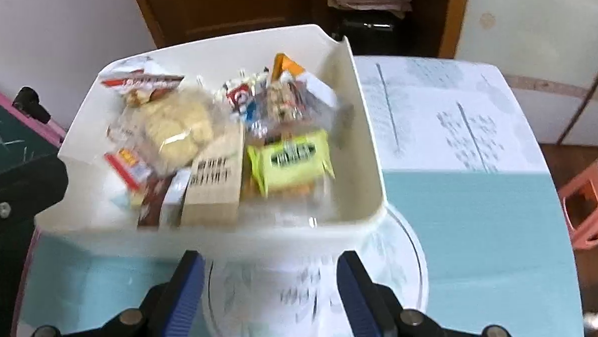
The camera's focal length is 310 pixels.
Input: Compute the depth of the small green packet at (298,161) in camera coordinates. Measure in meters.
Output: Around 0.244 m
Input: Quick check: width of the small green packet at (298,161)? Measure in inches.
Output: Around 1.6 in
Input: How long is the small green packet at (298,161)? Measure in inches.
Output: Around 2.5 in
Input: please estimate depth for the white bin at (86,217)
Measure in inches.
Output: Around 11.8 in
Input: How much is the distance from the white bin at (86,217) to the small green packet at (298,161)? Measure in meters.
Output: Around 0.243 m
